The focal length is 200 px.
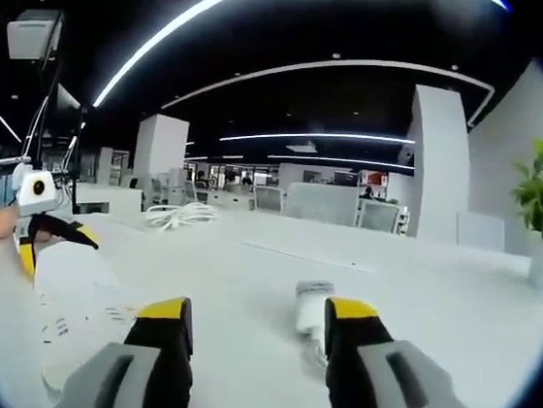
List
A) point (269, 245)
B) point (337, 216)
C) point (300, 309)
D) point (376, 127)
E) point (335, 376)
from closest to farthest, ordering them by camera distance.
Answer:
point (335, 376) < point (300, 309) < point (269, 245) < point (337, 216) < point (376, 127)

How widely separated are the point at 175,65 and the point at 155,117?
2041 millimetres

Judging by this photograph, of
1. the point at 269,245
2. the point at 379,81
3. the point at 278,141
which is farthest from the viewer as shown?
the point at 278,141

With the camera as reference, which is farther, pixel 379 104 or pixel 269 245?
pixel 379 104

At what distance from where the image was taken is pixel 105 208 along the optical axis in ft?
5.043

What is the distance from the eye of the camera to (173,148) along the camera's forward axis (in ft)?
14.682

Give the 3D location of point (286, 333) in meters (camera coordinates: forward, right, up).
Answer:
(0.146, 0.014, -0.107)

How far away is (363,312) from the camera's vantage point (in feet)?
0.272

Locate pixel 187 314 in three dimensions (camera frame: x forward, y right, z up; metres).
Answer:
(0.082, -0.040, -0.053)

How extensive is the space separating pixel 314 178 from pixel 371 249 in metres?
4.260

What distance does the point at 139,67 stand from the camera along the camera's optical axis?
7.684 feet

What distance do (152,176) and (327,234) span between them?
456.4 cm

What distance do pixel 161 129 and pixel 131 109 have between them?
3.417 feet

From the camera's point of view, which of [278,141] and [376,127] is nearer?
[376,127]

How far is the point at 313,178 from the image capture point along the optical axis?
181.36 inches

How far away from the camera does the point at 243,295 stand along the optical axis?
0.205m

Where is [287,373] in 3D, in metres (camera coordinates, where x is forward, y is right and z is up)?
(0.100, 0.013, -0.110)

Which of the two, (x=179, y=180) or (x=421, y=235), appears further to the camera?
(x=179, y=180)

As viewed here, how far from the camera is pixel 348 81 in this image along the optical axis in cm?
254.7

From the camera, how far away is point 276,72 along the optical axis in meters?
2.626

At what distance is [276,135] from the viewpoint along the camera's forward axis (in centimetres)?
447.4

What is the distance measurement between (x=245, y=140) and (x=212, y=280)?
479.7 cm

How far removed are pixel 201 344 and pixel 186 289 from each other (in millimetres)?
88
